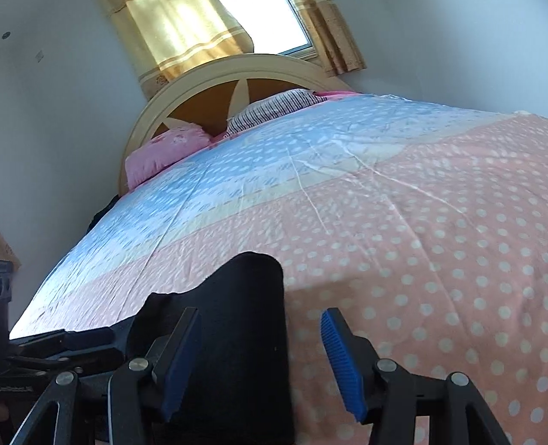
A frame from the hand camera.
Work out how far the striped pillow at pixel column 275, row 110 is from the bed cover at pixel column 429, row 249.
The distance is about 142.8 cm.

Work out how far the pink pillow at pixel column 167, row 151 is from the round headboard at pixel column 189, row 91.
The distance is about 56.1 cm.

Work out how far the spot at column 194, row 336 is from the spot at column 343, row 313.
The distance is about 11.6 cm.

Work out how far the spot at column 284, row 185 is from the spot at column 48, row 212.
The distance is about 211.5 cm.

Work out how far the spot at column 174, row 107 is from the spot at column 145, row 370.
The distance is about 196.8 cm.

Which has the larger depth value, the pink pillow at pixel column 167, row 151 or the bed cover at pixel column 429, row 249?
That's the pink pillow.

